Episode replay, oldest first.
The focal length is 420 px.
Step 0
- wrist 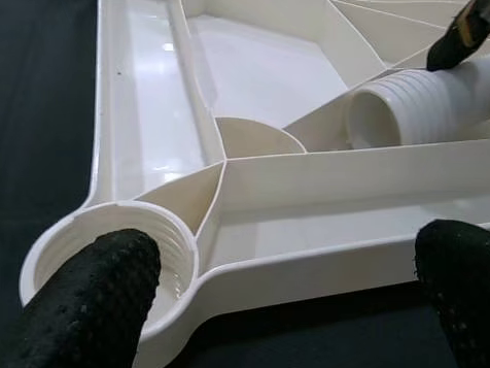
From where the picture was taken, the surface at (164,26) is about 321 millimetres away.
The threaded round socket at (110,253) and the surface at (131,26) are 275 millimetres apart.
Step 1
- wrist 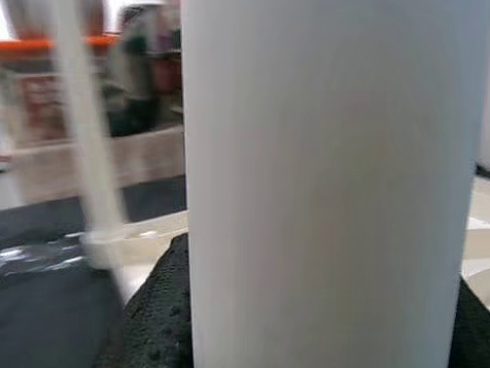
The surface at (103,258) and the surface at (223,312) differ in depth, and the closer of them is the surface at (223,312).
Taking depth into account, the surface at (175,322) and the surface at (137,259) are 404 millimetres apart.
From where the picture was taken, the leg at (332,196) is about 57 millimetres away.
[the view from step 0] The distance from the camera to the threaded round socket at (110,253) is 80 millimetres.
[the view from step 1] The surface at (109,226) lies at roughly 454 millimetres from the camera.
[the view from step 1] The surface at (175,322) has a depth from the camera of 63 millimetres.
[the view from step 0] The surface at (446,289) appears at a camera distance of 84 millimetres.
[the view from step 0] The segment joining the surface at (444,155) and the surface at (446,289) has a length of 143 millimetres.
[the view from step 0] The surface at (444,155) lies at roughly 209 millimetres from the camera.
